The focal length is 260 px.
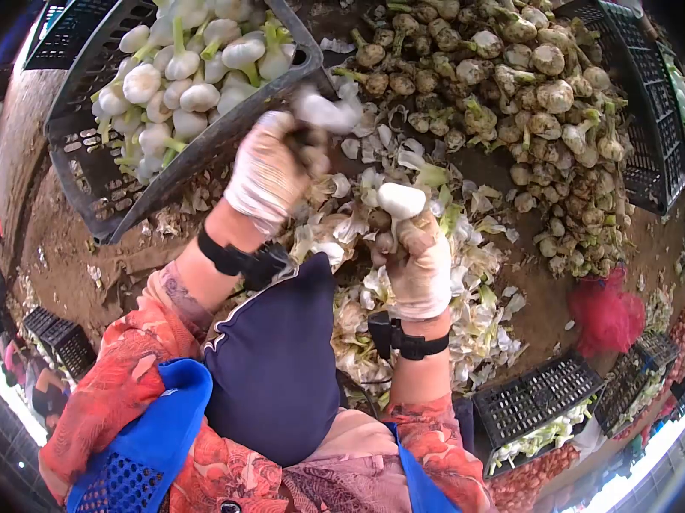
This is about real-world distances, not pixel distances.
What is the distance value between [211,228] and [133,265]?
591 mm

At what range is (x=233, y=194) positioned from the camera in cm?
25.4

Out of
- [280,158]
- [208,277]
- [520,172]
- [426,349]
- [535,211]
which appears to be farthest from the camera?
[535,211]

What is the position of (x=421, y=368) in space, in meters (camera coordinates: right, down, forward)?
(0.105, 0.148, 0.314)

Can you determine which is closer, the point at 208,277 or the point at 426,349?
the point at 208,277

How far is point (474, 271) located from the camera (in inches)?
21.29

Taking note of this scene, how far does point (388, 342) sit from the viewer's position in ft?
1.173

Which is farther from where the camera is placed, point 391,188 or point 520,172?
point 520,172

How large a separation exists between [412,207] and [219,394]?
0.264 metres

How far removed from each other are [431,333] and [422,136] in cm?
38.9

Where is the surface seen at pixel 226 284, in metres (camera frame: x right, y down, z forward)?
(-0.141, 0.034, 0.298)

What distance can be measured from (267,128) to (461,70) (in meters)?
0.339

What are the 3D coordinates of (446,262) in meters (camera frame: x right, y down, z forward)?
(0.124, 0.007, 0.296)

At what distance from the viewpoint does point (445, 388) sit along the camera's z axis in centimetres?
31.3

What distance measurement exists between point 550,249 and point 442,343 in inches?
17.41

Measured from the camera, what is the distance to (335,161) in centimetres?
50.5

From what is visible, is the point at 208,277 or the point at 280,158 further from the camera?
the point at 208,277

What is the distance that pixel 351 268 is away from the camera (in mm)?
592

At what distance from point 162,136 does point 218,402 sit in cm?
37.4

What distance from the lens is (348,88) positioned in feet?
1.377

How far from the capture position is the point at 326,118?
243mm

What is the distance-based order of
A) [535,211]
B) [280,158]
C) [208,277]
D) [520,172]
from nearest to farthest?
[280,158] < [208,277] < [520,172] < [535,211]

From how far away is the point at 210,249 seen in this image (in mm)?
267
